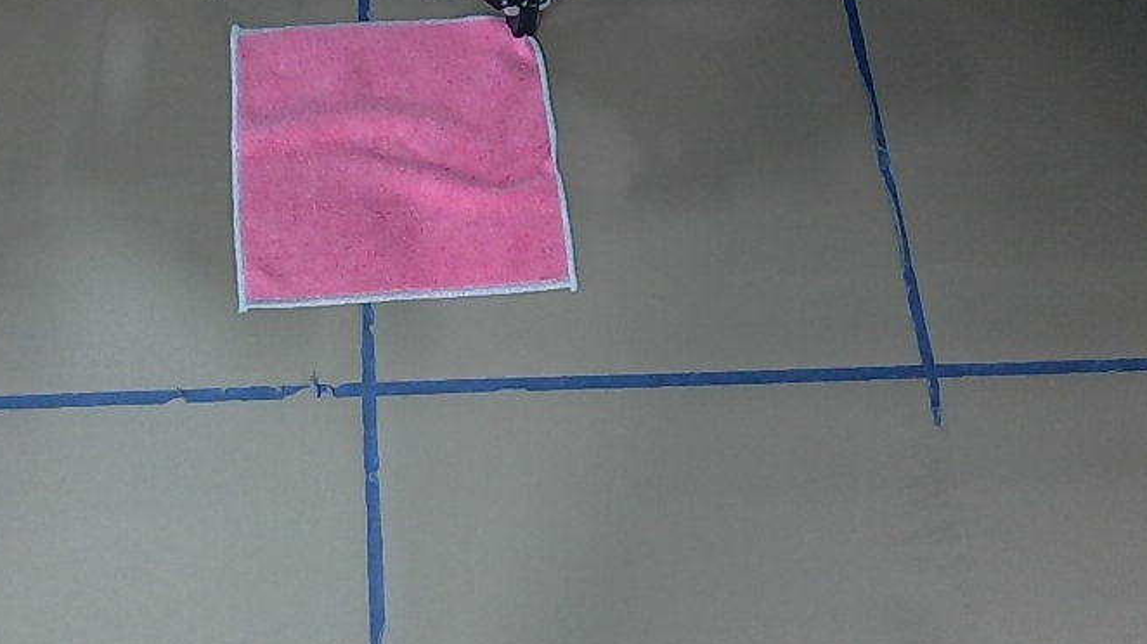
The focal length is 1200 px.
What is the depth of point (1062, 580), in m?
0.799
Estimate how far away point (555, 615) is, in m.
0.778
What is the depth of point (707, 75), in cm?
95.9
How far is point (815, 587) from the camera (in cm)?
79.0
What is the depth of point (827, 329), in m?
0.871
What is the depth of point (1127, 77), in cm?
96.9
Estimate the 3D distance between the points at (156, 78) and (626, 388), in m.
0.429
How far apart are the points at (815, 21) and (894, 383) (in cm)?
30.8
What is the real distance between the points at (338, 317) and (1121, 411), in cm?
55.9
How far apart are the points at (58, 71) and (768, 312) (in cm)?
56.9
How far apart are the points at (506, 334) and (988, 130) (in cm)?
42.3
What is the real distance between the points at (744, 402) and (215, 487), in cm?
37.1
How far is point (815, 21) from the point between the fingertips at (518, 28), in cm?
24.4
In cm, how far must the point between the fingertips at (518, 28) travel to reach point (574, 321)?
24.8
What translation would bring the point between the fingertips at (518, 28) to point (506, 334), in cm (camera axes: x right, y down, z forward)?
-1.4, 23.7, -10.0
